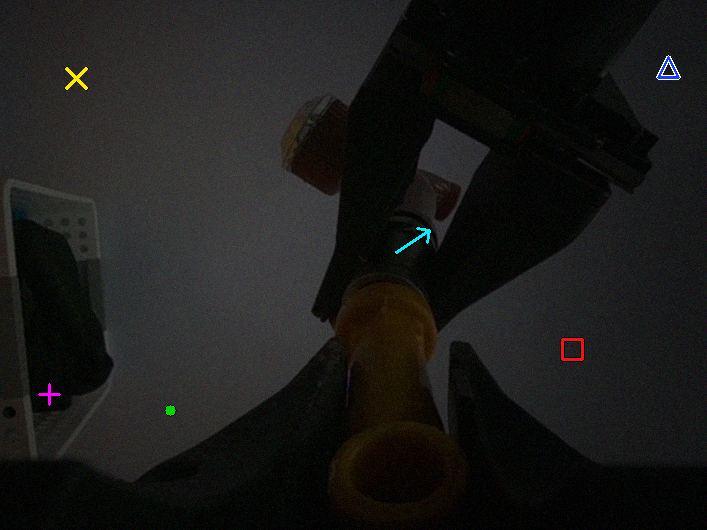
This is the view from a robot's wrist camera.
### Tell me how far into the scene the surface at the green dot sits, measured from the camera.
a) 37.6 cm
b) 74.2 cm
b) 74.2 cm

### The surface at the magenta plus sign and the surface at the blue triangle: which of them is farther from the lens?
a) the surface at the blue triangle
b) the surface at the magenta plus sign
a) the surface at the blue triangle

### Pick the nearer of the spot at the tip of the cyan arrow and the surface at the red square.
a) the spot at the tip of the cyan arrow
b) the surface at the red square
a) the spot at the tip of the cyan arrow

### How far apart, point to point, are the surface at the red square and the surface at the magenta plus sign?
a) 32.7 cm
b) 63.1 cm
b) 63.1 cm

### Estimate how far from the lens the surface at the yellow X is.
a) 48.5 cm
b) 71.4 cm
b) 71.4 cm

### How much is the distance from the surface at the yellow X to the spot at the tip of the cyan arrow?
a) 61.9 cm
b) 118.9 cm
a) 61.9 cm

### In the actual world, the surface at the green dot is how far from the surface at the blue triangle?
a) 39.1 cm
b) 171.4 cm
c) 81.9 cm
c) 81.9 cm

